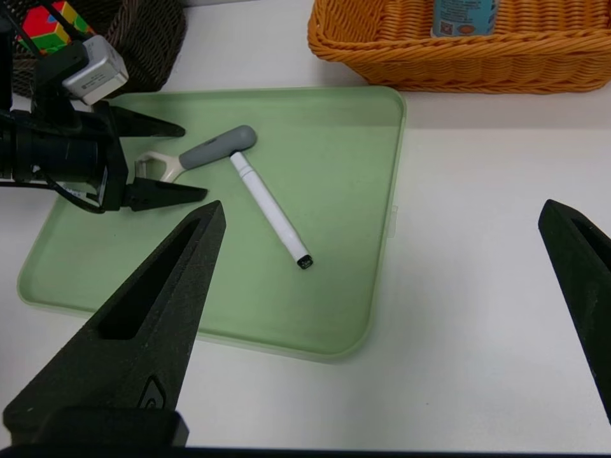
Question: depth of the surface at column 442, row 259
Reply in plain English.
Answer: Maybe 13.0 inches.

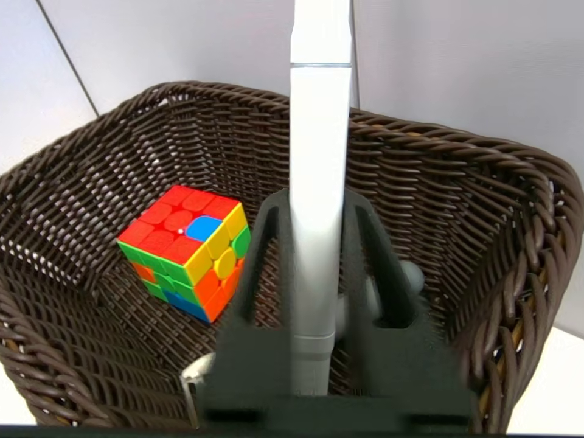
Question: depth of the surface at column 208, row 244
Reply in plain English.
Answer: Maybe 8.6 inches.

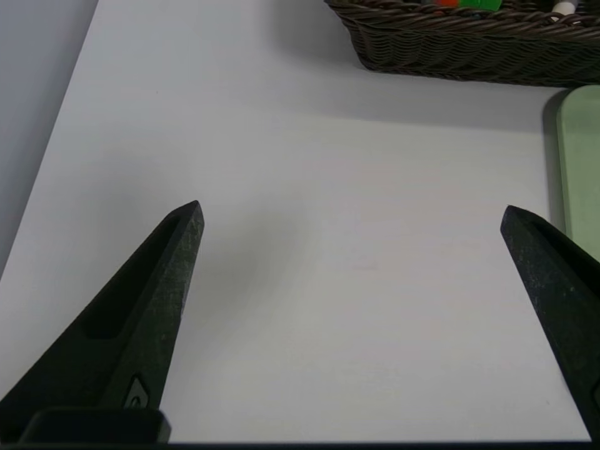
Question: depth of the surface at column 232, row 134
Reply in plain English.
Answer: Maybe 13.7 inches.

